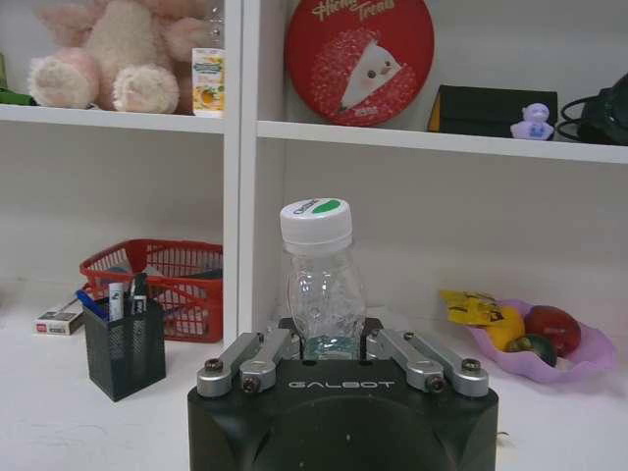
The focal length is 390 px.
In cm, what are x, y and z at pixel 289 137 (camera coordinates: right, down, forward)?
(-2.0, -11.3, 42.5)

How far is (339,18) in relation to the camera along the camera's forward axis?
0.528 meters

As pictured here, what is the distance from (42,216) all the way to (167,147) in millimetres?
292

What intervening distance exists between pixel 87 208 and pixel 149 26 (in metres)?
0.358

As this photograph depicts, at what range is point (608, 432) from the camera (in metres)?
0.467

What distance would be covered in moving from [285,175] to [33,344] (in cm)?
46.5

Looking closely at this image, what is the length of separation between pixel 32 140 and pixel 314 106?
52.2 centimetres

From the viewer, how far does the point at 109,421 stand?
1.409 feet

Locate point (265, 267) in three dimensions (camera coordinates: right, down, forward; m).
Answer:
(-0.062, 0.041, 0.556)

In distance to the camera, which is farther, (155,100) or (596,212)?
(596,212)

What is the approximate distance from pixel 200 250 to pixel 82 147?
0.913 ft

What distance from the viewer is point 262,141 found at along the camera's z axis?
461 millimetres

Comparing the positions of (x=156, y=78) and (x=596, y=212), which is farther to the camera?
(x=596, y=212)

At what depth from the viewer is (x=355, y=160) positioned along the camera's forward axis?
2.132 feet

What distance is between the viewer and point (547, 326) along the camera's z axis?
604mm

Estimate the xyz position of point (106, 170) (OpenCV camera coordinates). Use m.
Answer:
(-0.366, -0.126, 0.690)

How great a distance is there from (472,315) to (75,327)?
632 mm

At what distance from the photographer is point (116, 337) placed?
440 mm

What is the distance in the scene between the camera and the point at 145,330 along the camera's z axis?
46.8 centimetres

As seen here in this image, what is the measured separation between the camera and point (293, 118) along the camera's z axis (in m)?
0.631

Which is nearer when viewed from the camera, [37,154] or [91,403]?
[91,403]
